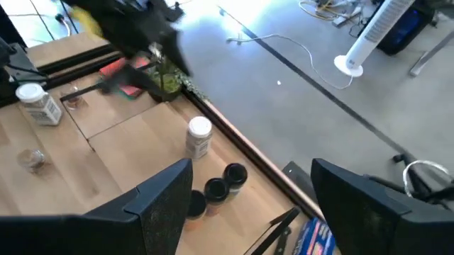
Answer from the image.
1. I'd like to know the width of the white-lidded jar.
approximately 47 millimetres
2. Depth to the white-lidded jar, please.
approximately 451 millimetres
